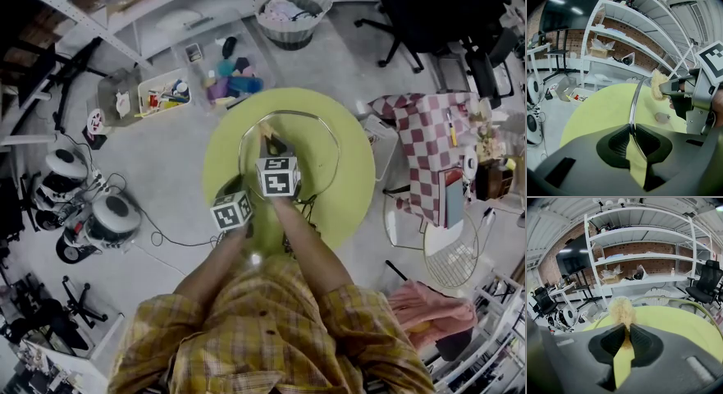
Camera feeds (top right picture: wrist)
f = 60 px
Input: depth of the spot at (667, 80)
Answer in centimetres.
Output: approx. 15.2 cm
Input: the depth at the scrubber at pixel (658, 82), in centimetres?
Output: approx. 16.1 cm
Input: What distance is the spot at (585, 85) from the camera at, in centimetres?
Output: approx. 107.8 cm
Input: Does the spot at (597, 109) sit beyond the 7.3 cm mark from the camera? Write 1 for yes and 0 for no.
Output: 1
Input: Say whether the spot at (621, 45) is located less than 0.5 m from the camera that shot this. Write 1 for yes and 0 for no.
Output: 0
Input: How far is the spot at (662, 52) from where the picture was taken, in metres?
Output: approx. 1.306 m
